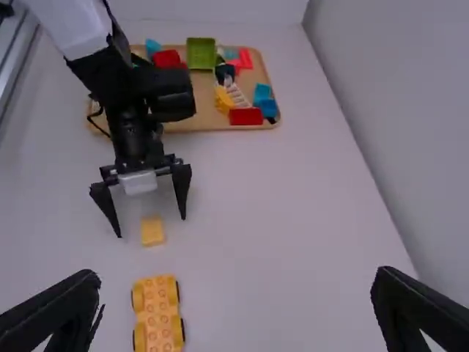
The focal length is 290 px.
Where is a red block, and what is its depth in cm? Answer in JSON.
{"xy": [245, 116], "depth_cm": 57.0}
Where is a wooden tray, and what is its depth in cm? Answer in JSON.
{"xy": [212, 123], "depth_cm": 57.1}
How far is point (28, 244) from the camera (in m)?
0.406
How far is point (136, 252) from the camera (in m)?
0.420
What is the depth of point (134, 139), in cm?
37.5
